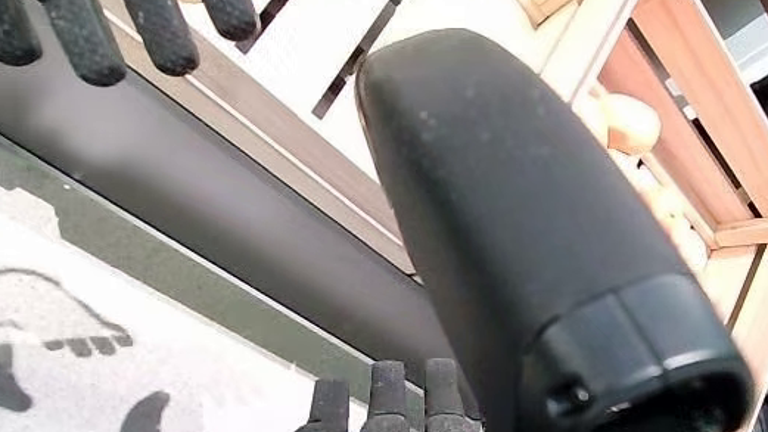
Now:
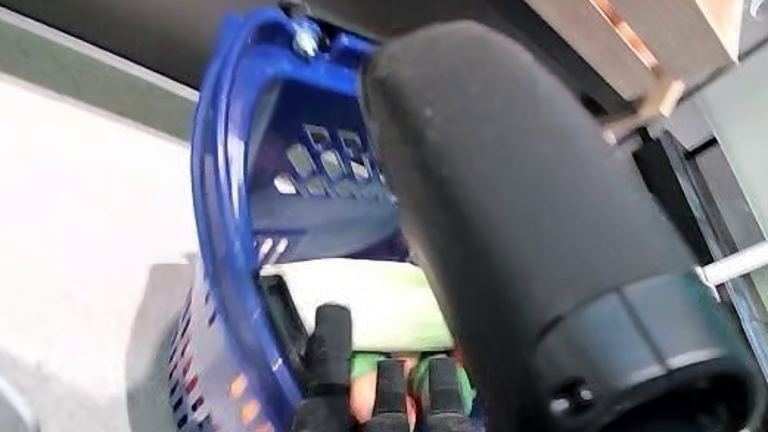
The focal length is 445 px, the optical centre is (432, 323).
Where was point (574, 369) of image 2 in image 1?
on the gripper
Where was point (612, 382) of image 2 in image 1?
on the gripper
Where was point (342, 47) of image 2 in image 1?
out of view
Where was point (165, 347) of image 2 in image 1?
out of view
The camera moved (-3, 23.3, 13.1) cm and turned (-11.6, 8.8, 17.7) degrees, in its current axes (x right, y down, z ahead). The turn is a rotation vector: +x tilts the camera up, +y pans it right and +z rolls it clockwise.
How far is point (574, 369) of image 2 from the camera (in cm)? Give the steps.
Match in image 1: it moves with the camera, so can't triangulate
Depth by eye ≈ 5.4 cm
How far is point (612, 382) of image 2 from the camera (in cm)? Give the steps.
Match in image 1: it moves with the camera, so can't triangulate
Depth by eye ≈ 5.2 cm
